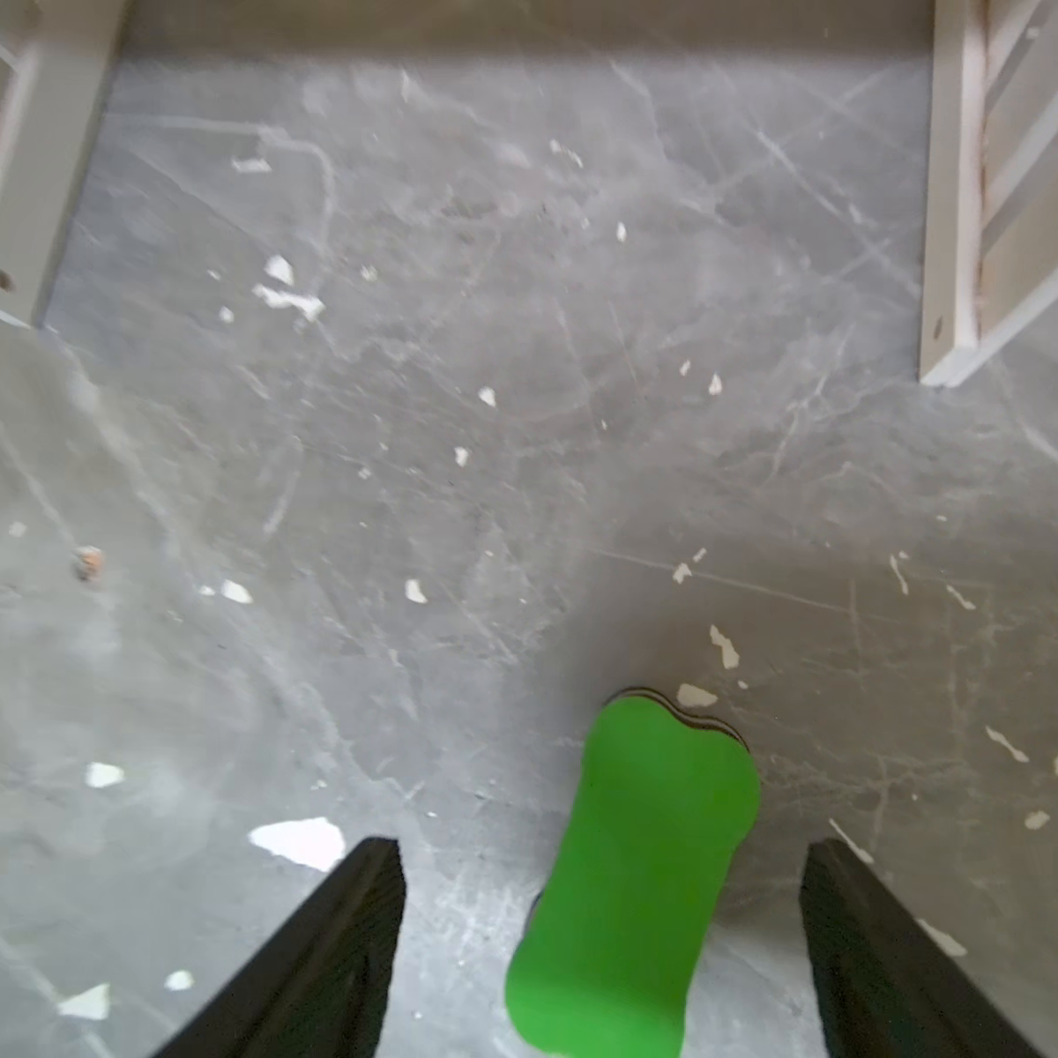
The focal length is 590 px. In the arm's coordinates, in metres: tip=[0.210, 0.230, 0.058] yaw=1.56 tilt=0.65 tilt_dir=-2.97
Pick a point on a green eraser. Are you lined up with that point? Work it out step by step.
Green eraser: pixel (670, 784)
Going straight down, the gripper lands at: (617, 810)
Gap right in the picture: about 0.012 m
Gap up in the picture: about 0.005 m
Picture right, in the arm's axes = (cos(yaw), sin(yaw)) = (cos(1.56), sin(1.56)) = (0.011, 1.000)
Picture up, in the arm's axes = (-sin(yaw), cos(yaw)) = (-1.000, 0.011)
Move = gap right * picture right + gap up * picture up = 0.012 * (0.011, 1.000) + 0.005 * (-1.000, 0.011) = (-0.005, 0.012) m
Target = tip + move = (0.210, 0.230) + (-0.005, 0.012) = (0.205, 0.242) m
Length of the move = sqrt((-0.005)^2 + 0.012^2) = 0.013 m
Lined up (within 0.02 m)? 0.013 < 0.02, so yes
